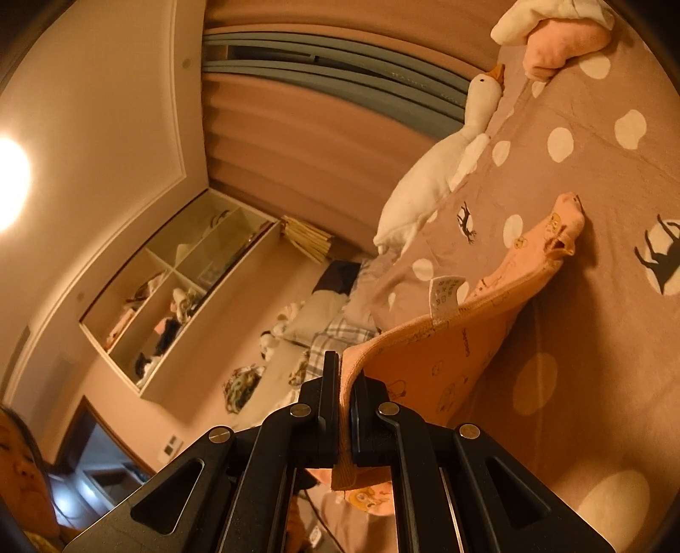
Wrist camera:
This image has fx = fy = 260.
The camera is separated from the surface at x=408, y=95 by 0.98 m.
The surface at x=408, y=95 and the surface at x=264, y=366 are 1.72 m apart.
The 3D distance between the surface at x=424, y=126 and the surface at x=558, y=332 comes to 1.25 m.
